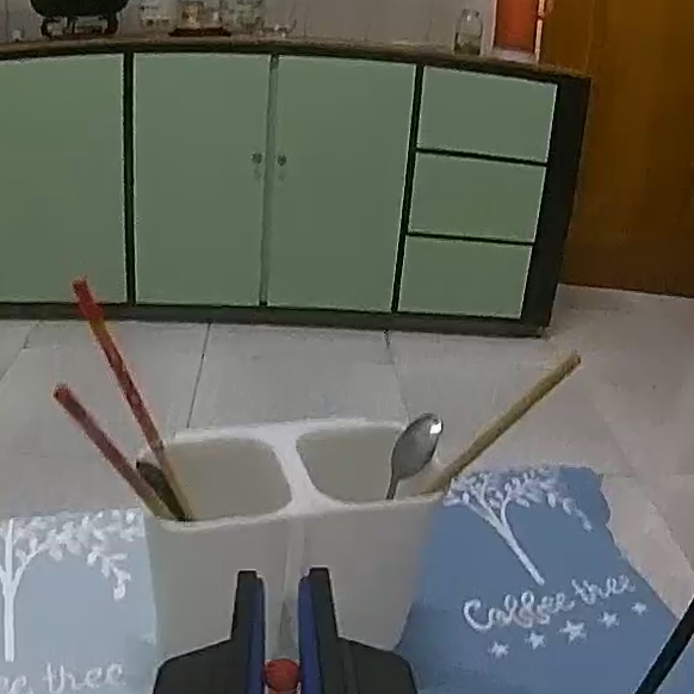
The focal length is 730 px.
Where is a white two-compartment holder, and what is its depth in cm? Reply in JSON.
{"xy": [289, 497], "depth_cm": 34.5}
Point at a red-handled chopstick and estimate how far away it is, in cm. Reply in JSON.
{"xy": [116, 454], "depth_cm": 27.8}
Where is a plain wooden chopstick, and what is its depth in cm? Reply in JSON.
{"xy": [527, 401], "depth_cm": 30.7}
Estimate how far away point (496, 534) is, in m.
0.51
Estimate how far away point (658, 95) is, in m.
2.18
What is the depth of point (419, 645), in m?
0.41
